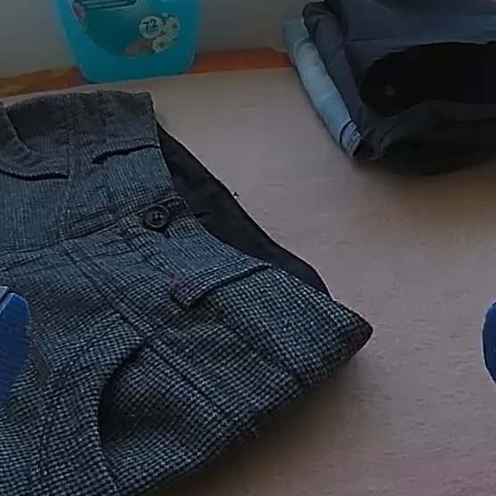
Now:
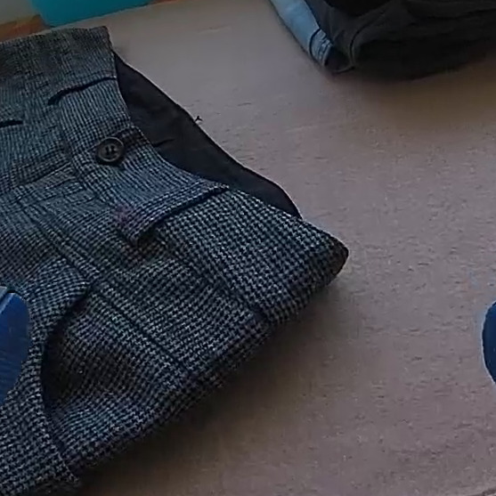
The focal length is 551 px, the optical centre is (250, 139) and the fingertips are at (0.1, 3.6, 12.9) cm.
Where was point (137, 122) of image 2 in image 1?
[180, 192]
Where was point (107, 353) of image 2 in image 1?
[159, 401]
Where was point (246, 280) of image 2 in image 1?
[286, 348]
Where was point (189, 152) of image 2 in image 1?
[227, 226]
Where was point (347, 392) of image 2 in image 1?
[360, 448]
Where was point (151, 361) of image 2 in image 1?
[201, 410]
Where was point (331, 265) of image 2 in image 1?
[358, 341]
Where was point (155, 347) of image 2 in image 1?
[204, 399]
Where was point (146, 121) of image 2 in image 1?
[186, 191]
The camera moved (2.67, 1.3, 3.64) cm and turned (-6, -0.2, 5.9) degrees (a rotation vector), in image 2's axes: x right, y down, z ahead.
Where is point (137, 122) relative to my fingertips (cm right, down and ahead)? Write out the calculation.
In image 1: (180, 192)
Lens distortion: small
Corrected for the turn = (180, 192) rotated by (6, 0.2, -5.9) degrees = (185, 141)
Parallax in x = 185 − 137 = 48 px
Pixels from centre = 185 − 250 = -65 px
Depth = (focal length × move right − pixels from centre × move ahead) ÷ parallax = (551 × 2.67 − (-65) × 3.64) ÷ 48 = (1471.17 − (-236.6)) ÷ 48 = 1707.77 ÷ 48 = 35.6 cm
Right of the camera = (x − centre x) × depth ÷ focal length = (137 − 250) × 35.6 ÷ 551 = -7.3 cm
Down from the camera = (y − centre y) × depth ÷ focal length = (122 − 139) × 35.6 ÷ 551 = -1.1 cm
Offset = (right, down, depth) − fingertips = (-7.3, -1.1, 35.6) − (0.1, 3.6, 12.9) = (-7.4, -4.7, 22.7) cm
Would the fingertips close on that exact spot? no
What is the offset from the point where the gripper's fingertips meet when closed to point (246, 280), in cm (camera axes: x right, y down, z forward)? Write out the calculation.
In image 1: (286, 348)
Lens distortion: significant, but it mostly cancels in the depth
Corrected for the turn = (286, 348) rotated by (6, 0.2, -5.9) degrees = (304, 280)
Parallax in x = 304 − 246 = 58 px
Pixels from centre = 304 − 250 = 54 px
Depth = (focal length × move right − pixels from centre × move ahead) ÷ parallax = (551 × 2.67 − 54 × 3.64) ÷ 58 = (1471.17 − 196.56) ÷ 58 = 1274.61 ÷ 58 = 22.0 cm
Right of the camera = (x − centre x) × depth ÷ focal length = (246 − 250) × 22.0 ÷ 551 = -0.2 cm
Down from the camera = (y − centre y) × depth ÷ focal length = (280 − 139) × 22.0 ÷ 551 = 5.6 cm
Offset = (right, down, depth) − fingertips = (-0.2, 5.6, 22.0) − (0.1, 3.6, 12.9) = (-0.3, 2.0, 9.1) cm
Would the fingertips close on that exact spot? no
